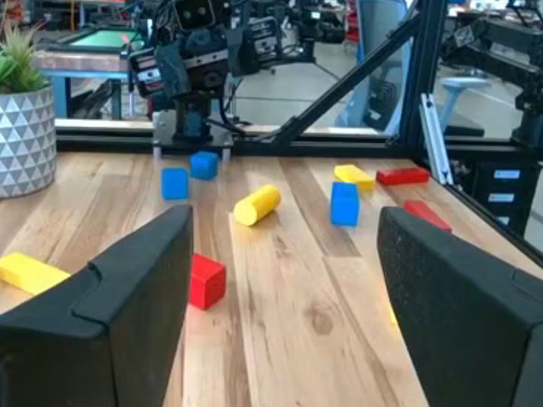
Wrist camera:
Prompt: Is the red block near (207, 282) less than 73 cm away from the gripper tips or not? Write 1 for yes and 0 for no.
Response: 1

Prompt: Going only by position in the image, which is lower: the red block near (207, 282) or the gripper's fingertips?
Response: the red block near (207, 282)

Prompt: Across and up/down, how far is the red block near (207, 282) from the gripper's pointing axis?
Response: 4.7 cm to the left, 18.3 cm down

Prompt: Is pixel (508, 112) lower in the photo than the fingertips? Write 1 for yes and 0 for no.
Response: 0

